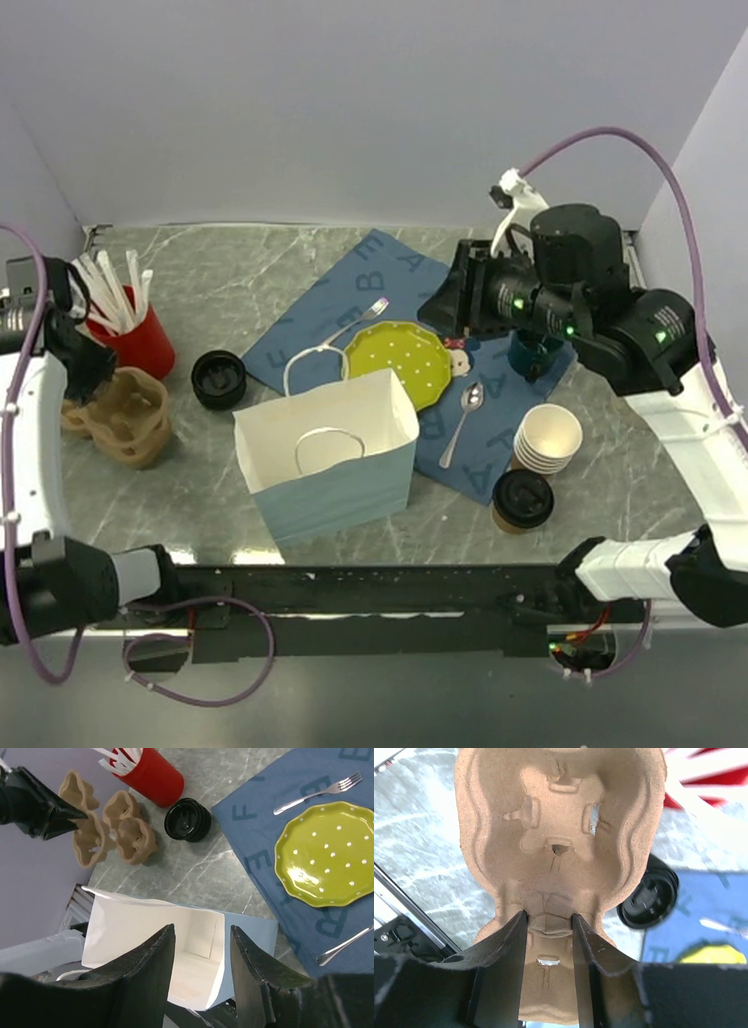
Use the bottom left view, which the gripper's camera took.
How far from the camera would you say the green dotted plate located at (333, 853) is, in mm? 464 mm
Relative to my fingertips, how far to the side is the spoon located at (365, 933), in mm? Right by 270 mm
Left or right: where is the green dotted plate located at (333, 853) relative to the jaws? Right
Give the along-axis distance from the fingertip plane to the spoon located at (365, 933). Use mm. 152 mm
